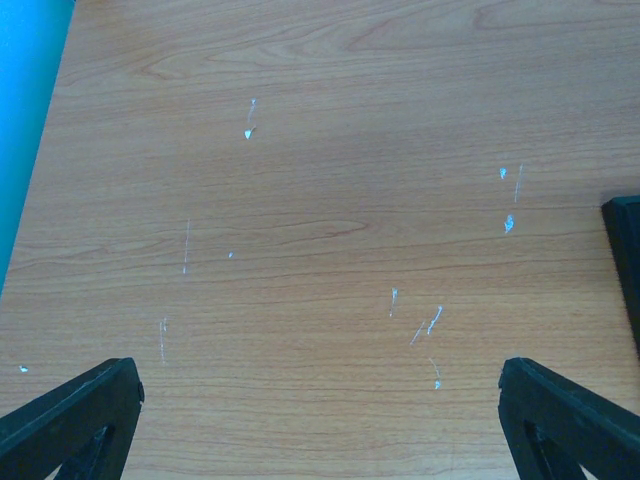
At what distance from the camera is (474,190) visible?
0.926 ft

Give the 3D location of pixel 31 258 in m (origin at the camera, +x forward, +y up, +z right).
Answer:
(0.349, -0.015, -0.257)

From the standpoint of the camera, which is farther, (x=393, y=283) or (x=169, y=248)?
(x=169, y=248)

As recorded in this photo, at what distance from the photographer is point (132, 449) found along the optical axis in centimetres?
28.0

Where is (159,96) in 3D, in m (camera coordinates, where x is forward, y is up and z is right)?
(0.373, 0.140, -0.151)

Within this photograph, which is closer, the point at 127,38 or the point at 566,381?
the point at 566,381

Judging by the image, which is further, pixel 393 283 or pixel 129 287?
pixel 129 287

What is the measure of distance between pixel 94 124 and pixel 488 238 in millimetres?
373

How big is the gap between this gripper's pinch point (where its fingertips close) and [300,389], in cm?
18.5

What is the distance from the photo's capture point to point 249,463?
0.26m

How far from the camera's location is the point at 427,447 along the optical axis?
242 mm

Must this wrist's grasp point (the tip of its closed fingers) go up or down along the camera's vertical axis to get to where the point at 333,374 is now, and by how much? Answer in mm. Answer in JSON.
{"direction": "down", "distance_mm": 56}

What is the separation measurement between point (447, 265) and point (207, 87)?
267mm

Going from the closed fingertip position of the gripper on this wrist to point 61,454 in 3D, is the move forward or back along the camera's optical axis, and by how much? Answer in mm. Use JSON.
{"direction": "back", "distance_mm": 27}

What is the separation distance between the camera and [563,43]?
0.30 meters

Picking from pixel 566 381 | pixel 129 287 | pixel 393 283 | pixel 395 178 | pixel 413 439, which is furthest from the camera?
pixel 129 287

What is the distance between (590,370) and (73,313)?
380 millimetres

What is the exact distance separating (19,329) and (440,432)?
13.58 inches

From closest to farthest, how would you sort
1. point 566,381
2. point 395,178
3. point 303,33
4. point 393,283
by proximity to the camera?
point 566,381 < point 393,283 < point 395,178 < point 303,33

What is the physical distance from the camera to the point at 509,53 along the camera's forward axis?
12.09 inches

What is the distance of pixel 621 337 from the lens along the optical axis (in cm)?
23.7

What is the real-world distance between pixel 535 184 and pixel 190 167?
10.77 inches

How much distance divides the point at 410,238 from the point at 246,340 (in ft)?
0.46

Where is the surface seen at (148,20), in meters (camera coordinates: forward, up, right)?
(0.408, 0.234, -0.177)

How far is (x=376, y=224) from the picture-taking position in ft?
0.95

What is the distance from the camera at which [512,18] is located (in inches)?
12.43

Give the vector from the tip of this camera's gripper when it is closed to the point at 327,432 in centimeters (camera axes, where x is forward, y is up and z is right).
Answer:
(16.1, -9.1, 0.7)
